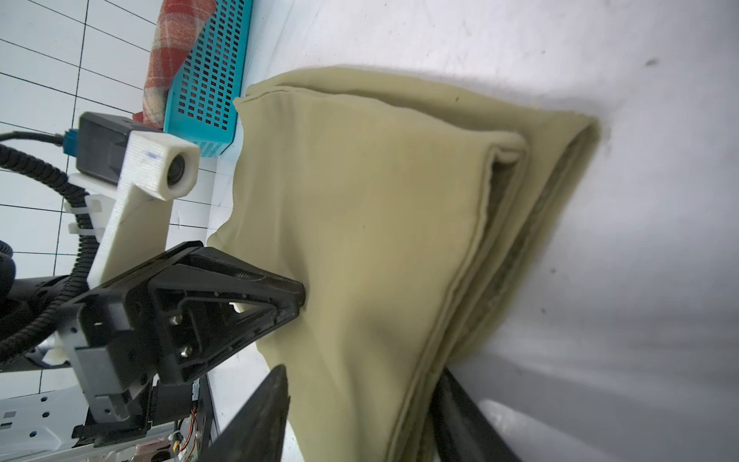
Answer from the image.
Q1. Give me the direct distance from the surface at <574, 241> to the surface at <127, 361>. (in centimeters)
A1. 20.4 centimeters

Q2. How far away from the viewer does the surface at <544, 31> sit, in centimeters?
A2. 8.0 centimeters

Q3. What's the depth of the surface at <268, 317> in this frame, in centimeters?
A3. 17.3 centimeters

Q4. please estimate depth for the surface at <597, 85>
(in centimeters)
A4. 6.9 centimeters

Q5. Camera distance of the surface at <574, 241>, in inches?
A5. 2.8 inches

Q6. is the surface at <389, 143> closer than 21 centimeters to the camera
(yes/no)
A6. yes

